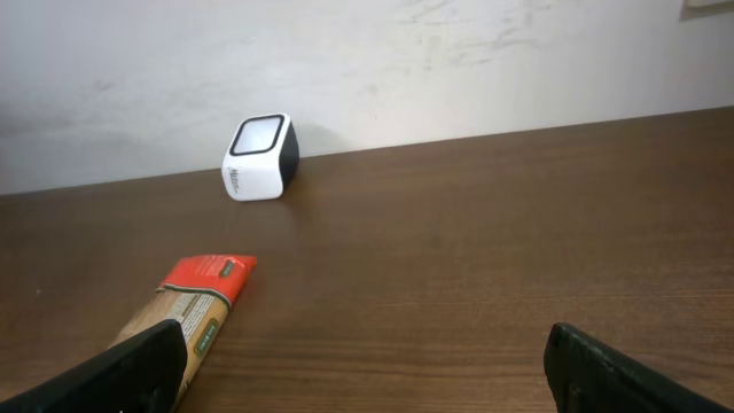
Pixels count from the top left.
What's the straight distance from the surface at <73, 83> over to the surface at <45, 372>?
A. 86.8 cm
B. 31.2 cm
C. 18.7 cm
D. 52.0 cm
D
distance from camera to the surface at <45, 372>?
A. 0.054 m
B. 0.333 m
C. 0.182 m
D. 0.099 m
B
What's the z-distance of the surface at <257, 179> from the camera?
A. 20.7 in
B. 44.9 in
A
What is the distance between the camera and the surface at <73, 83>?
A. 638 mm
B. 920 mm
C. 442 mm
A
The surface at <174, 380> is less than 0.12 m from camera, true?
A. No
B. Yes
B
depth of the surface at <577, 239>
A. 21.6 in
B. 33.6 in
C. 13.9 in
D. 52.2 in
C
